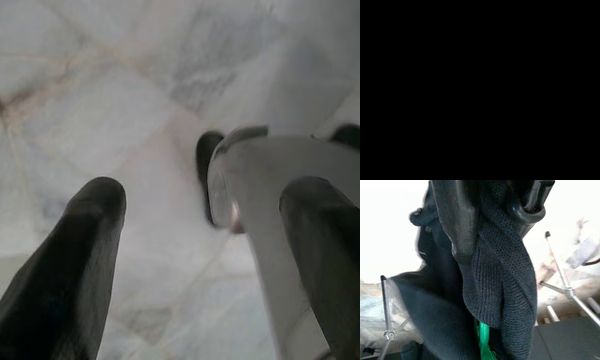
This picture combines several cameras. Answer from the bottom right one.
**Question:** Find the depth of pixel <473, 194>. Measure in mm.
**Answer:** 65 millimeters

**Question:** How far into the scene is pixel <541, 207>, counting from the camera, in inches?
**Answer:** 2.5 inches

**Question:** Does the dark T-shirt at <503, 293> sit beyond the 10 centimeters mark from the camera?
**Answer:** no

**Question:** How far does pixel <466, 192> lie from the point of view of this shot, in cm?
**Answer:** 6.6 centimeters

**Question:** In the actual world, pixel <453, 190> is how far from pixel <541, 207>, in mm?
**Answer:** 40 millimeters

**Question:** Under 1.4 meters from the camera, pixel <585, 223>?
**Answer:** yes

